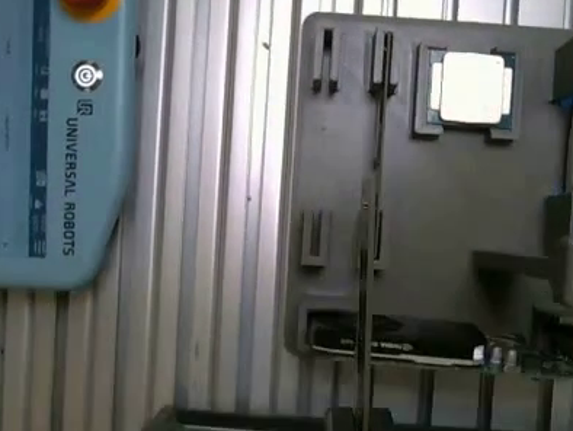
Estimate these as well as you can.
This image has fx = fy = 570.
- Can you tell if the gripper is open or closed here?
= I can't tell for sure
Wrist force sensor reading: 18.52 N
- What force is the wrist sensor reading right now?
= 18.52 N
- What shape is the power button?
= Round
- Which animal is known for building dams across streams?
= The beaver
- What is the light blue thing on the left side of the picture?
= A robot control tablet
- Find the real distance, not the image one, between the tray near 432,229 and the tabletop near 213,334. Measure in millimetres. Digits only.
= 156
